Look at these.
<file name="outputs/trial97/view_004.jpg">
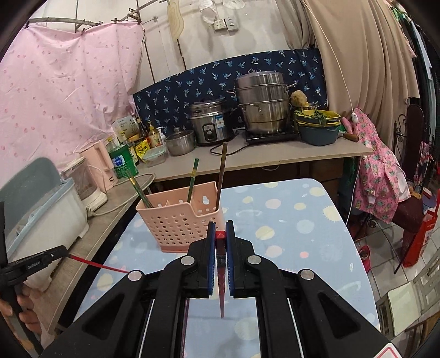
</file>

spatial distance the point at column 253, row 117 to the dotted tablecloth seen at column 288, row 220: 579 mm.
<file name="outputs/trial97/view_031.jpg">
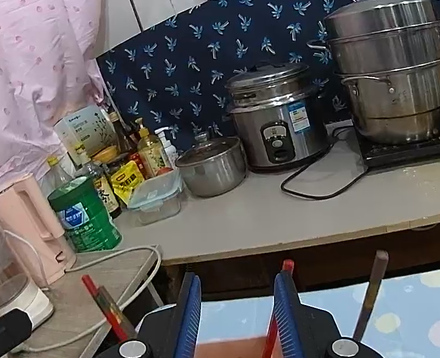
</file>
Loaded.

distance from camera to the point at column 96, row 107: 1227 mm.
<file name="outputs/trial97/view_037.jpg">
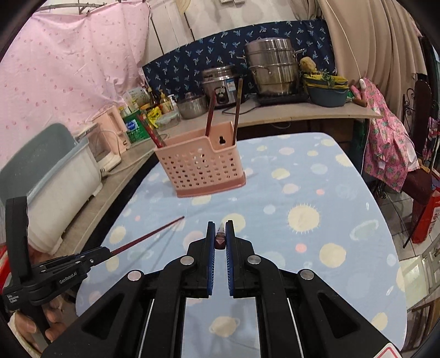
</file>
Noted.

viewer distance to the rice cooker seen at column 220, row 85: 852 mm.
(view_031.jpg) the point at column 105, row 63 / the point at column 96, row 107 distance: 173 mm.
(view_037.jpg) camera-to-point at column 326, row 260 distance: 210 mm.
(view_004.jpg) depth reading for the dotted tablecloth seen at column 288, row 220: 408 mm.
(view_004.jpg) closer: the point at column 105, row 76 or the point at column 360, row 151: The point at column 360, row 151.
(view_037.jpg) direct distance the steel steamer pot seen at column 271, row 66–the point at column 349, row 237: 795 mm.
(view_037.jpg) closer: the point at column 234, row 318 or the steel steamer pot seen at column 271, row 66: The point at column 234, row 318.
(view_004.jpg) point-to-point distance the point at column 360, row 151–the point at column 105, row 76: 1545 mm.
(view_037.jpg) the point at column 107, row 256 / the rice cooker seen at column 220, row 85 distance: 959 mm.
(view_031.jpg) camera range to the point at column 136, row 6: 1182 mm.
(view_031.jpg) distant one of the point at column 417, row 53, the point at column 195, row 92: The point at column 195, row 92.
